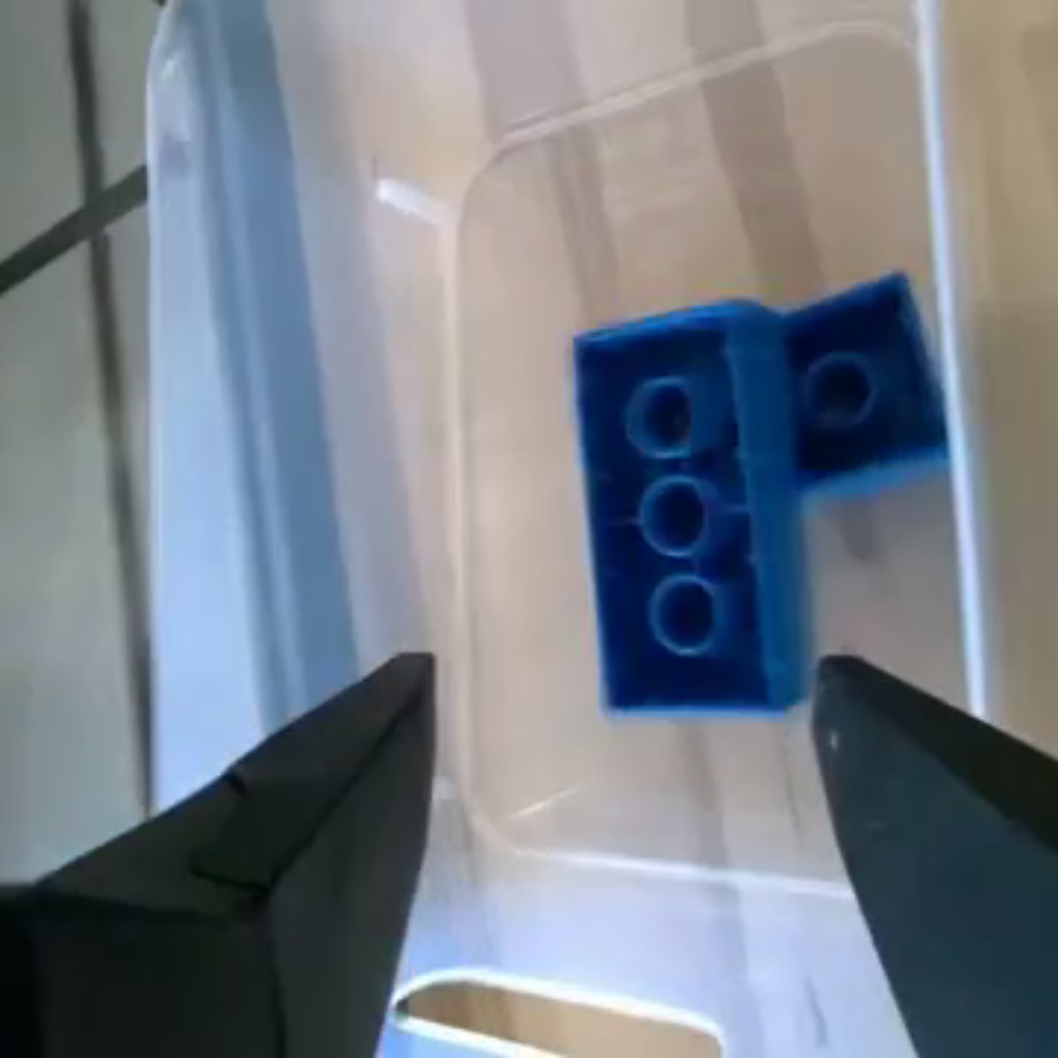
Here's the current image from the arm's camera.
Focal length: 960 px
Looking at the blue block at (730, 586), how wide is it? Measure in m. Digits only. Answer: 0.034
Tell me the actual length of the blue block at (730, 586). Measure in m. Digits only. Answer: 0.065
